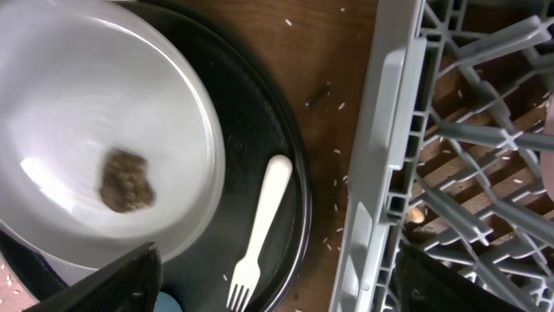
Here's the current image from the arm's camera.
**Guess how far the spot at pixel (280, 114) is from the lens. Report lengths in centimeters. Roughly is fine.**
around 25 centimeters

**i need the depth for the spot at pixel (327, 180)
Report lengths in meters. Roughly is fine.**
around 0.26 meters

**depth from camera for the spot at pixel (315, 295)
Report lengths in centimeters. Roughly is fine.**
around 28 centimeters

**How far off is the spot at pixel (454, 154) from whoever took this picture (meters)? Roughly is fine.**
around 0.23 meters

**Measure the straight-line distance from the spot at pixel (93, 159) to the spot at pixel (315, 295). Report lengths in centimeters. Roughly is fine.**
around 25 centimeters

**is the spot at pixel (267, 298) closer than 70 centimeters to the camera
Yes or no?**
yes

